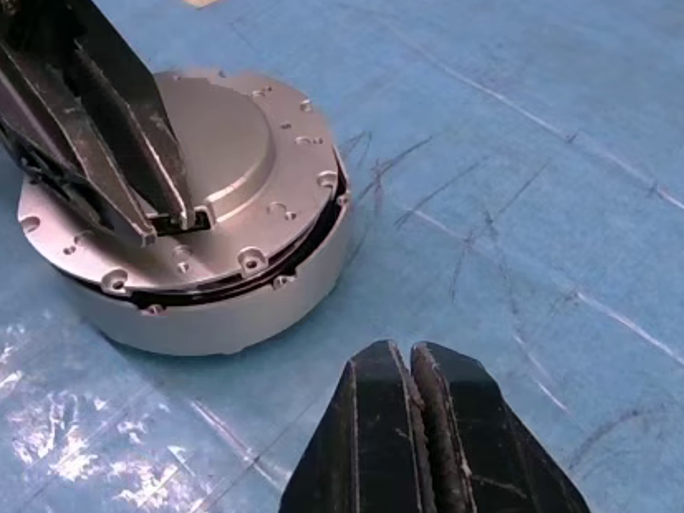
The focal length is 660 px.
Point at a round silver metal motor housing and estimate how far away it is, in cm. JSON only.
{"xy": [212, 290], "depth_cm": 17.6}
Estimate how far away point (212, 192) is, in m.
0.180
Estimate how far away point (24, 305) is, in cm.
21.7
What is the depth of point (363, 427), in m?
0.073
